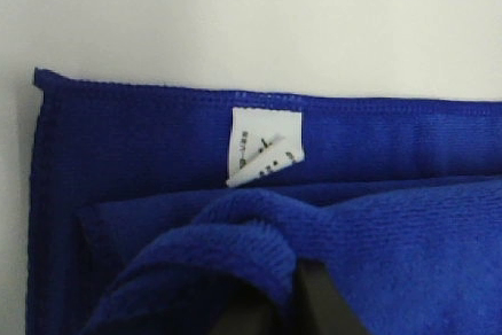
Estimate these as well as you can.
[request] Measured side to side, is the small white tag at column 263, row 146 larger than 0.5 inches? (yes/no)
[reply] Yes
